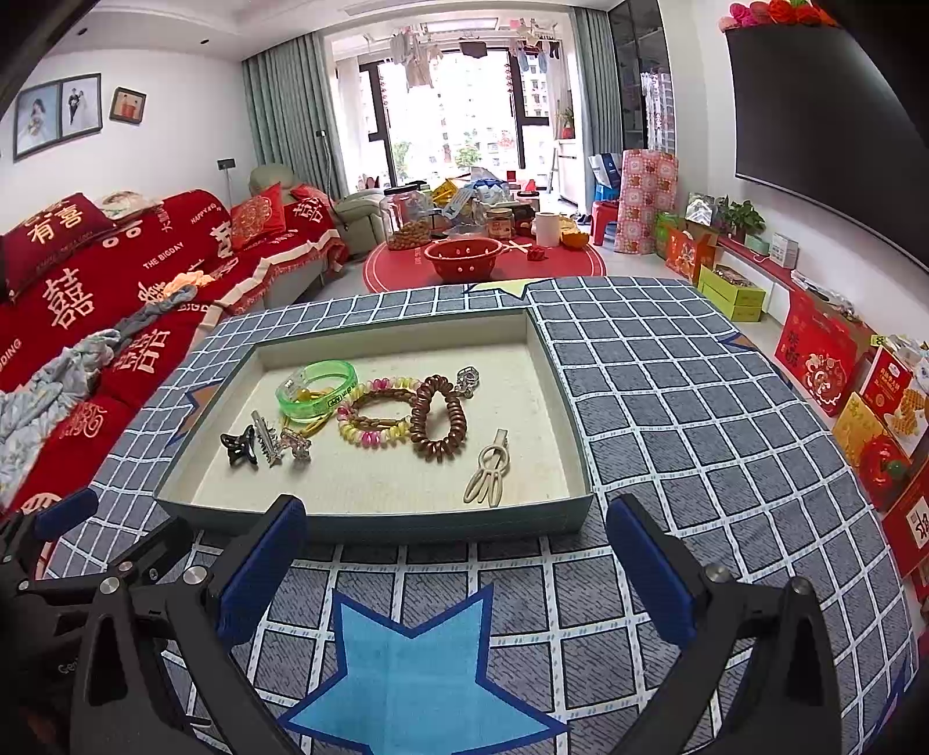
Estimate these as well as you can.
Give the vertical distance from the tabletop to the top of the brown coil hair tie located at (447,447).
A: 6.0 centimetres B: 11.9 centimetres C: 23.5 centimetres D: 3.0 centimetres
D
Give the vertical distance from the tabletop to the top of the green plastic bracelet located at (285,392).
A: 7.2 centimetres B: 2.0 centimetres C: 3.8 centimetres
B
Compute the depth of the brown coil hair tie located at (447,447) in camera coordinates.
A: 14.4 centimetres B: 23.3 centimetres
B
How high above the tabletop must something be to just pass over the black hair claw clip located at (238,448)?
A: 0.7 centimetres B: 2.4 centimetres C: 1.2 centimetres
B
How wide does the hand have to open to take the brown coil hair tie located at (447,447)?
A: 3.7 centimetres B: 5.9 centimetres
A
